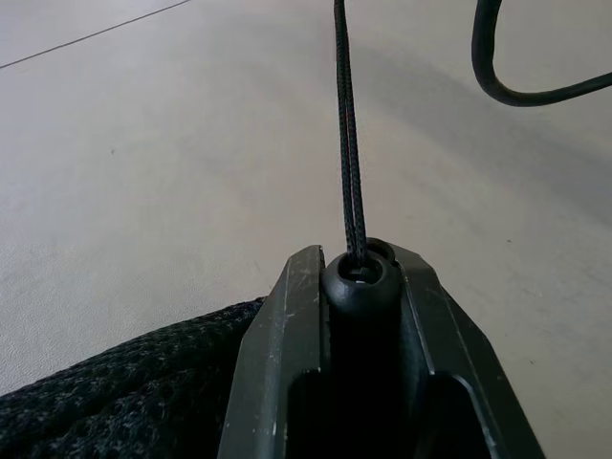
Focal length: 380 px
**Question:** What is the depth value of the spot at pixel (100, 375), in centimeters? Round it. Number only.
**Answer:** 7

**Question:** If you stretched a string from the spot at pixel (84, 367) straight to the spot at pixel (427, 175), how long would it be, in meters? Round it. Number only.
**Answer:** 0.15

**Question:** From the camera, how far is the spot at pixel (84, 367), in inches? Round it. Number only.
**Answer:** 3

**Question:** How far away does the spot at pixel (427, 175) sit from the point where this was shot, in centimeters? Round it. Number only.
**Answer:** 18

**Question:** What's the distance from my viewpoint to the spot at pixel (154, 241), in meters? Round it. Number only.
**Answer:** 0.15

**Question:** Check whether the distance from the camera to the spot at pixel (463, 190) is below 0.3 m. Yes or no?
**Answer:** yes

